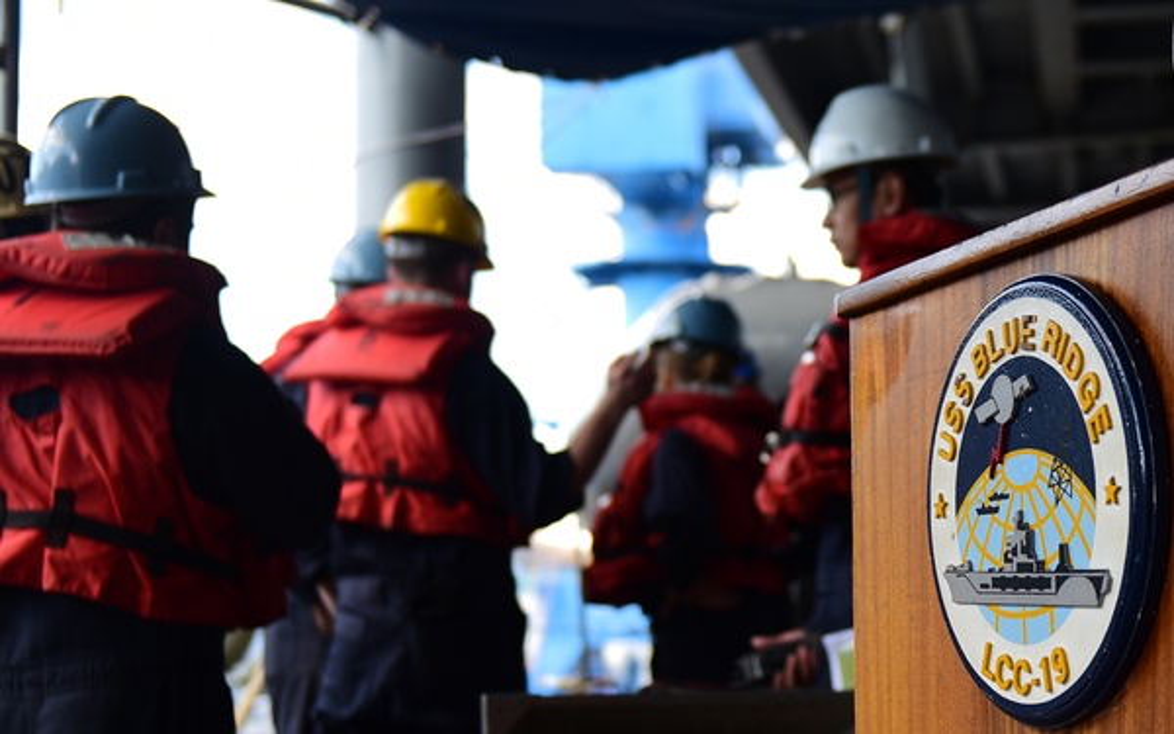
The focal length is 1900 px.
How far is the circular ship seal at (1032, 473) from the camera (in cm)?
159.1
